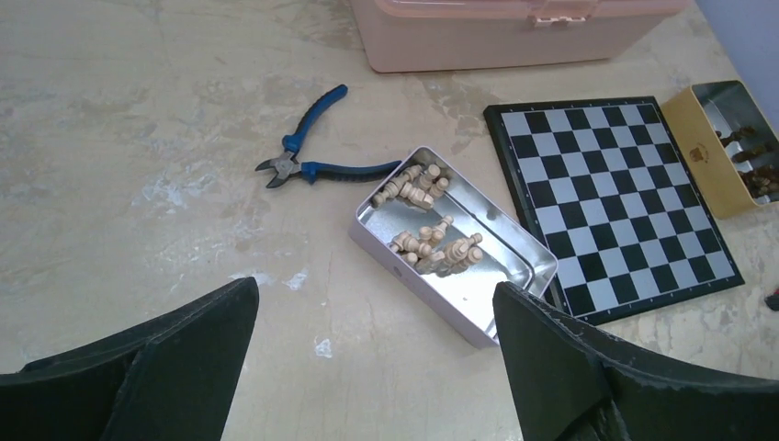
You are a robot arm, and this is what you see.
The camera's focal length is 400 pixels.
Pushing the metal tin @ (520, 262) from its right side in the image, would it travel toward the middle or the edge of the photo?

the middle

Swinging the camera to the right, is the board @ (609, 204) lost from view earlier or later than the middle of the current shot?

later

